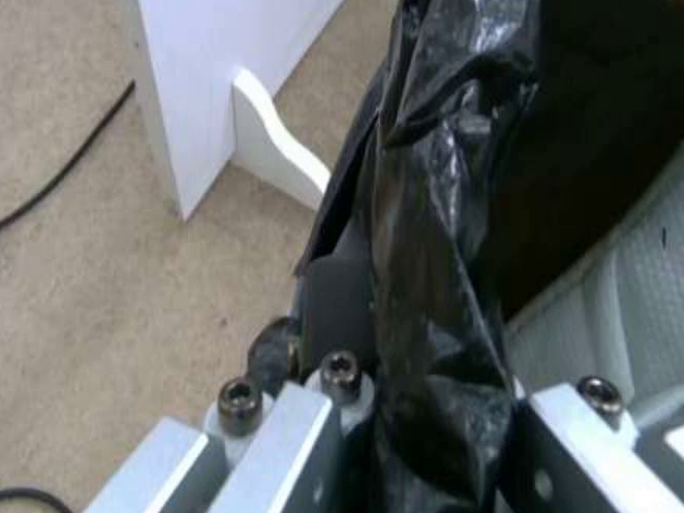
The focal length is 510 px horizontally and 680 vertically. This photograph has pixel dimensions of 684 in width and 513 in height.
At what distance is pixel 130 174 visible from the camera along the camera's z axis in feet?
2.051

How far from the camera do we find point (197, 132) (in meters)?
0.533

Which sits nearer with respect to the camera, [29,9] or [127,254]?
[127,254]

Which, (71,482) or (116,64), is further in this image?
(116,64)

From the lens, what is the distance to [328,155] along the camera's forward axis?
0.668m

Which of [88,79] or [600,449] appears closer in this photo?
[600,449]

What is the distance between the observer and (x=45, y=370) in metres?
0.513

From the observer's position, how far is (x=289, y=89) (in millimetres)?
710

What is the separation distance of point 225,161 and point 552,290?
0.446m

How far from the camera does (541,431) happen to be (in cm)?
8.3

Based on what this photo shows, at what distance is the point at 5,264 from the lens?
1.828 feet

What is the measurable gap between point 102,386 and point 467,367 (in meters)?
0.508

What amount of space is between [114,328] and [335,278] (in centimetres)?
49.0

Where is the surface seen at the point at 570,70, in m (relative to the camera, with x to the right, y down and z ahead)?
(0.080, -0.049, 0.179)

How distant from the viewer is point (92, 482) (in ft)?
1.552

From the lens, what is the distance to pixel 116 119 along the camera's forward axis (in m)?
0.660

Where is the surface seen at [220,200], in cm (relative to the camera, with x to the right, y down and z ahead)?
(-14.9, -5.1, 62.1)

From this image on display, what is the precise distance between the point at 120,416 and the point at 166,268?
13.3 cm

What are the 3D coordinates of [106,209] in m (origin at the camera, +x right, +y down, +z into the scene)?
(-0.279, -0.042, 0.600)

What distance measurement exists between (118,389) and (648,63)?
0.495m

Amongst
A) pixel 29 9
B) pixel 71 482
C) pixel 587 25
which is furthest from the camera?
pixel 29 9

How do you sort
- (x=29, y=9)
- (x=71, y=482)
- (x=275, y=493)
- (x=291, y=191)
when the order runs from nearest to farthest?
(x=275, y=493)
(x=71, y=482)
(x=291, y=191)
(x=29, y=9)

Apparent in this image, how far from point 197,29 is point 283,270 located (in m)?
0.218
